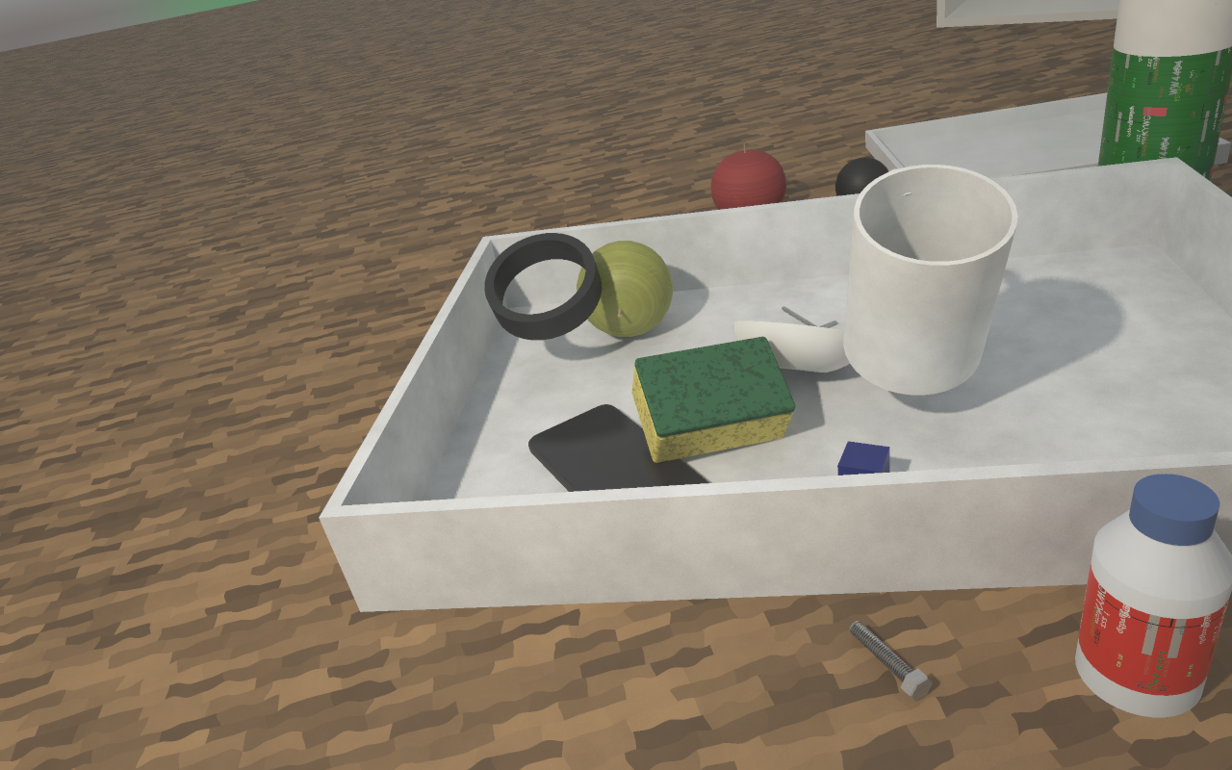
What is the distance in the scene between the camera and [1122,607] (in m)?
0.370

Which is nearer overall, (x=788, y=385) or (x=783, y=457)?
(x=783, y=457)

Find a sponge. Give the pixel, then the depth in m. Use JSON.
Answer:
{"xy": [711, 398], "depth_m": 0.573}

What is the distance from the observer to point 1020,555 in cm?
45.4

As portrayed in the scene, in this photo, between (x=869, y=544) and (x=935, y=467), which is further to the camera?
(x=935, y=467)

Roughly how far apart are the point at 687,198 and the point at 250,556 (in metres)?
0.649

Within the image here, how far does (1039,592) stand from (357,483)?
0.384 metres

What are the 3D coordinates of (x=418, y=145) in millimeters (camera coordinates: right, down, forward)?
(-327, -396, 1448)

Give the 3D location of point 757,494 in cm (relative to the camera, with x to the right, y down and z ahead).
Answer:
(7.3, 5.6, 45.0)

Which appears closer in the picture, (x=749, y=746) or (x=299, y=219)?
(x=749, y=746)

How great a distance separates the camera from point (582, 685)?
0.457 metres

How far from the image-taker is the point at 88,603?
0.579 metres

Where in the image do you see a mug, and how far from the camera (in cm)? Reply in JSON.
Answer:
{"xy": [921, 301], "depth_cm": 50.0}

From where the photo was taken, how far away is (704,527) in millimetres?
466

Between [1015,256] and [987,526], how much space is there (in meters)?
0.410

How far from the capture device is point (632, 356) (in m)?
0.734

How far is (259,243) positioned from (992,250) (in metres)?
0.963

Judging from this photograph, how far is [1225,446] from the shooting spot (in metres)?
0.527

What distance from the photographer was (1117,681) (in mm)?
390
